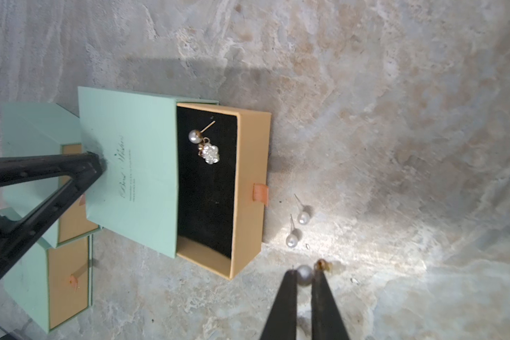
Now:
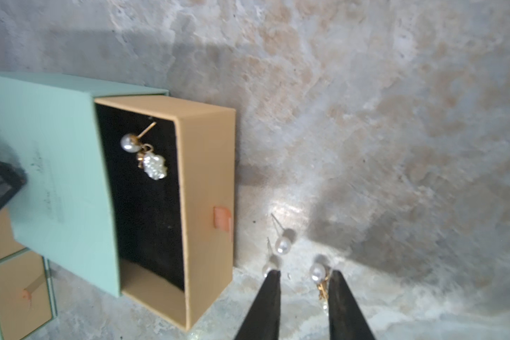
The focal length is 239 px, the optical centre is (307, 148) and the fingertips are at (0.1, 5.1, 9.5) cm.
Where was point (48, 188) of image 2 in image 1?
[125, 173]
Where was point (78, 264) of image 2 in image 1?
[141, 234]
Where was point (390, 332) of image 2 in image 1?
[388, 288]
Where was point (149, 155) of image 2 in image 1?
[208, 145]
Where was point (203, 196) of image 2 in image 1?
[249, 174]
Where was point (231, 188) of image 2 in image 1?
[264, 173]
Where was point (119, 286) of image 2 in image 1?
[175, 249]
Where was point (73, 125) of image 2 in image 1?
[157, 122]
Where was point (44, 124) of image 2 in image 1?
[132, 123]
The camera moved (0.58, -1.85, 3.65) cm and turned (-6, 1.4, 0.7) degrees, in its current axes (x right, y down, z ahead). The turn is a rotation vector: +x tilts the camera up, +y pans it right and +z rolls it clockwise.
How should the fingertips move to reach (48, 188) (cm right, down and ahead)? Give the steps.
Same point in image 1: (125, 173)
Lens distortion: small
With the camera's turn undone = (125, 173) rotated by (6, -1.4, -0.7) degrees = (117, 150)
Shift in x = 117 − 48 = 69 px
Pixels from centre = 117 − 307 = -190 px
Depth = (focal length × move right − pixels from centre × move ahead) / shift = (239 × 0.58 − (-190) × 3.65) / 69 = (138.62 − (-693.5)) / 69 = 832.12 / 69 = 12.1 cm
Right of the camera ≈ -13.2 cm
Down from the camera ≈ 1.9 cm
Offset = (right, down, depth) − fingertips = (-13.2, 1.9, 12.1) − (0.1, 5.1, 9.5) = (-13.3, -3.2, 2.6) cm
Between the fingers? no
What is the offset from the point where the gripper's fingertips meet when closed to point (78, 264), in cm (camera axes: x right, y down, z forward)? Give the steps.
Same point in image 1: (141, 234)
Lens distortion: small
With the camera's turn undone = (141, 234) rotated by (6, -1.4, -0.7) degrees = (139, 210)
Shift in x = 139 − 78 = 61 px
Pixels from centre = 139 − 307 = -168 px
Depth = (focal length × move right − pixels from centre × move ahead) / shift = (239 × 0.58 − (-168) × 3.65) / 61 = (138.62 − (-613.2)) / 61 = 751.82 / 61 = 12.3 cm
Right of the camera ≈ -11.8 cm
Down from the camera ≈ 5.6 cm
Offset = (right, down, depth) − fingertips = (-11.8, 5.6, 12.3) − (0.1, 5.1, 9.5) = (-11.9, 0.5, 2.8) cm
Between the fingers? no
